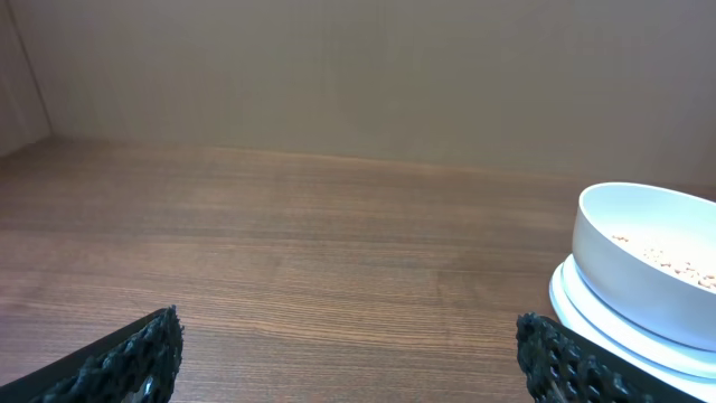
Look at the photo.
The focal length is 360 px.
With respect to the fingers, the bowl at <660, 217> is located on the right.
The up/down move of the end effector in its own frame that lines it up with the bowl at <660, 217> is 9.7 cm down.
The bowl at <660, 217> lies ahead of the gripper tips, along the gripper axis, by 24.0 cm.
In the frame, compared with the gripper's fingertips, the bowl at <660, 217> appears higher.
